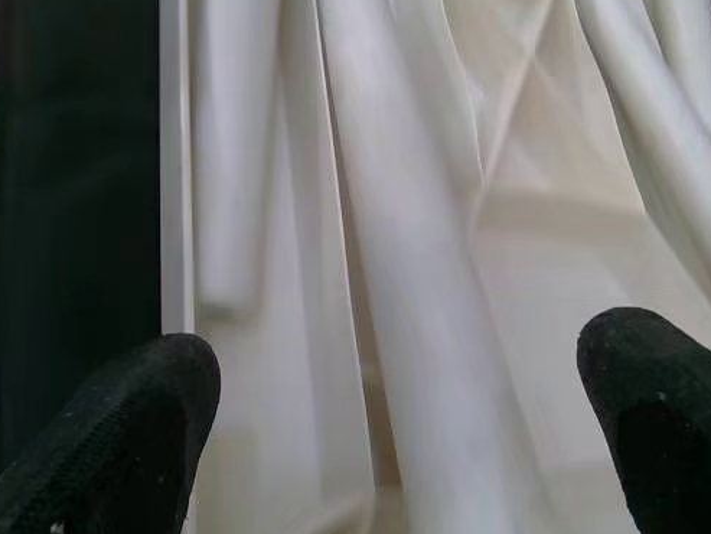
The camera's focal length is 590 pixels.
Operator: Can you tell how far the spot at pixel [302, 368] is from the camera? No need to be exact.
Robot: 0.15 meters.
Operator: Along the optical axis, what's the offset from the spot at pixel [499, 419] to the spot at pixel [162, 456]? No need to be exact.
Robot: -0.05 meters.
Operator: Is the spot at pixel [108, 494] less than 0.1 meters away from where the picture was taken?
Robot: Yes.
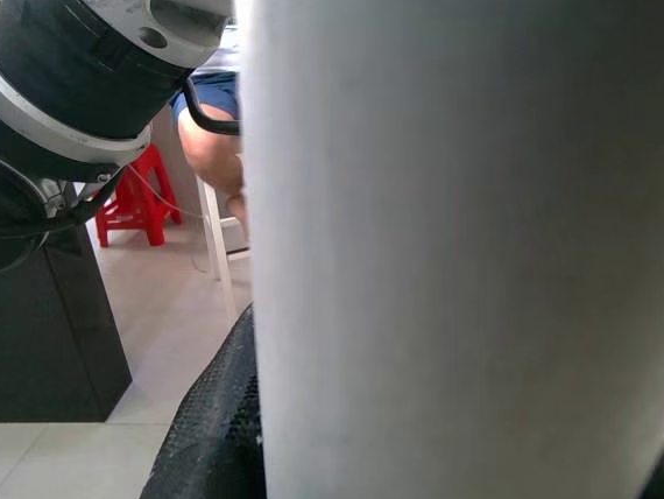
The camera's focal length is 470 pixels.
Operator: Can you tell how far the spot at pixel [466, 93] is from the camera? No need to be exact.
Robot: 0.04 meters.
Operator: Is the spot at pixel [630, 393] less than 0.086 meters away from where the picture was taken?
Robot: Yes.
